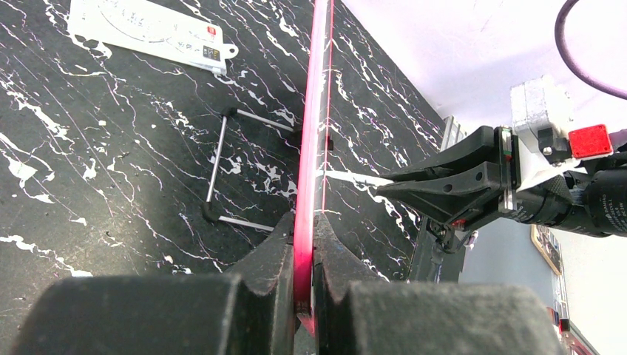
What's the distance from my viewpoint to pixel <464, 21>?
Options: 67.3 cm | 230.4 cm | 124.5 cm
67.3 cm
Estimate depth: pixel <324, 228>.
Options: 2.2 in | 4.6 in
4.6 in
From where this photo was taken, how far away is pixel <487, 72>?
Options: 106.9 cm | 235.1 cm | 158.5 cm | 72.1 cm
72.1 cm
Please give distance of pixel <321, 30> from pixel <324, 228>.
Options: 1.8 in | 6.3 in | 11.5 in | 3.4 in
3.4 in
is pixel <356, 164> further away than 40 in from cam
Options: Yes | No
No
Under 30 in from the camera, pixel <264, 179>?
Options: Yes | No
Yes
